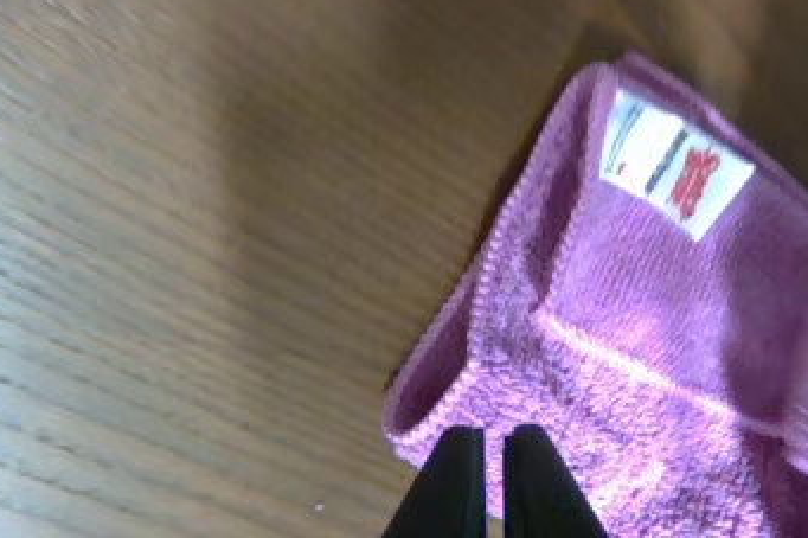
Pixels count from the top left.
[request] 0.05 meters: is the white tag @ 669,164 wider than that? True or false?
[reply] False.
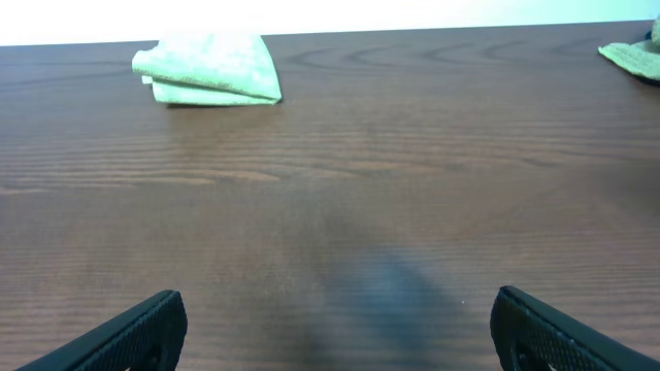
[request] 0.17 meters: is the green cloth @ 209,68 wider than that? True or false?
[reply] False.
